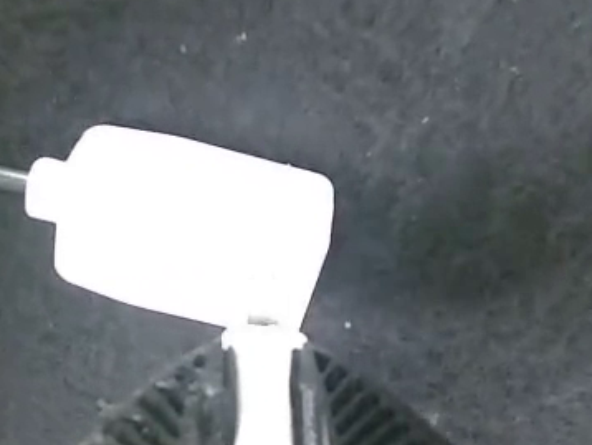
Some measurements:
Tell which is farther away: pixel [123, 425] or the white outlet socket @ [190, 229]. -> white outlet socket @ [190, 229]
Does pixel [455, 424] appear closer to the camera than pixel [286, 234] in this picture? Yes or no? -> No.
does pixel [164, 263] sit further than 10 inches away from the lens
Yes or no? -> No.
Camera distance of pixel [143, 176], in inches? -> 5.5
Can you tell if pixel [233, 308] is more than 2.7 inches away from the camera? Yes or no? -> Yes.
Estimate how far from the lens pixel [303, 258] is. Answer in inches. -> 5.5
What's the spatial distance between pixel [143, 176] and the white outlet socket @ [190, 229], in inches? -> 0.5
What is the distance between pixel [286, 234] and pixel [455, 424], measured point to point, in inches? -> 2.8
